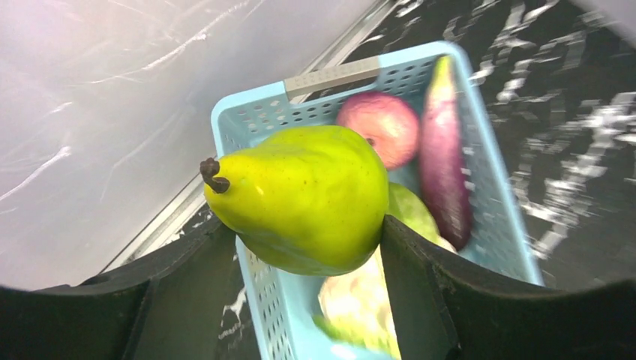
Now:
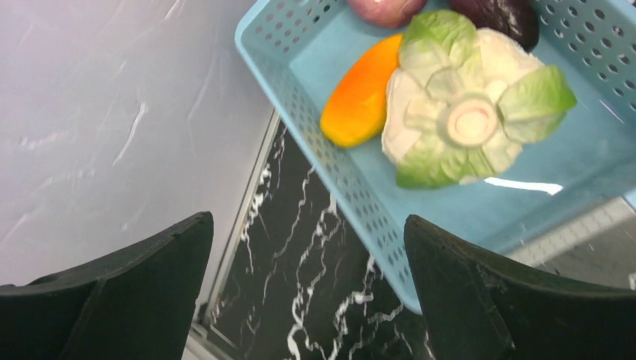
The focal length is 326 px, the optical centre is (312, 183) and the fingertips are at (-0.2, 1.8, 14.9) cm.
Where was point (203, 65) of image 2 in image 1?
[161, 117]
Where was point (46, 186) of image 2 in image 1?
out of view
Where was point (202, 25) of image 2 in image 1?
[180, 82]
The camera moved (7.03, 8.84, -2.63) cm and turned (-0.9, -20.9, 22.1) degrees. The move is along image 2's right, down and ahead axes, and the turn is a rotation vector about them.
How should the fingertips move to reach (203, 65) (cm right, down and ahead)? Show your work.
Same point in image 1: (161, 117)
Lens distortion: small
With the camera's turn undone = (161, 117) rotated by (0.9, 20.9, -22.1) degrees = (274, 153)
Shift in y = 153 - 65 = 88 px
Pixels from centre = 153 - 183 = -30 px
Depth = (focal length · move down - pixels from centre · move ahead) / shift = (326 · 8.84 - (-30) · (-2.63)) / 88 = (2881.84 - 78.9) / 88 = 2802.94 / 88 = 31.9 cm
Right of the camera = (x - centre x) · depth / focal length = (203 - 312) · 31.9 / 326 = -10.7 cm
Down from the camera = (y - centre y) · depth / focal length = (65 - 183) · 31.9 / 326 = -11.5 cm
From the fingertips = (right, down, depth) - fingertips = (-10.7, -11.5, 31.9) - (-0.2, 1.8, 14.9) = (-10.5, -13.3, 17.0) cm
Between the fingers? no
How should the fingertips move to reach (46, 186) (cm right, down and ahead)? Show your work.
Same point in image 1: out of view, so can't triangulate
Depth by eye ≈ 23.9 cm
Right of the camera ≈ -19.8 cm
Down from the camera ≈ 0.2 cm
From the fingertips = (right, down, depth) - fingertips = (-19.8, 0.2, 23.9) - (-0.2, 1.8, 14.9) = (-19.6, -1.6, 9.0) cm
Between the fingers? no
